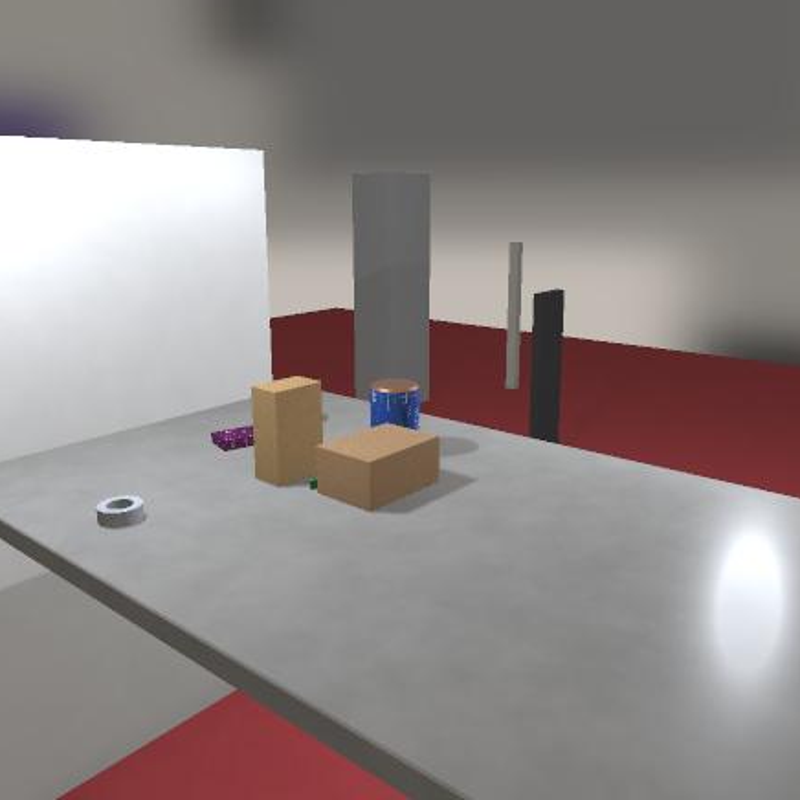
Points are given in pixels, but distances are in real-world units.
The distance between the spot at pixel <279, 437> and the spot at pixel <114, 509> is 221 millimeters.
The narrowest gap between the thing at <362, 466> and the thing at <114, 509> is 217 millimeters.
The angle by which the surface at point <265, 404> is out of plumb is 0°.
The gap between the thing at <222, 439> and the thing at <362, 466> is 214 millimeters.
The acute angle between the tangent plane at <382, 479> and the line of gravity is 0°.
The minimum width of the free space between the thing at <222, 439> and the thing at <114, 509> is 232 millimeters.
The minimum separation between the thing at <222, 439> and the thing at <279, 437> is 115 millimeters.
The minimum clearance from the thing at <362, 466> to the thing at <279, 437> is 53 millimeters.
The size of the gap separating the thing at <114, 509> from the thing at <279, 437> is 166 millimeters.
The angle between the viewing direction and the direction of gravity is 75°.
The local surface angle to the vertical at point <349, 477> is 0°.
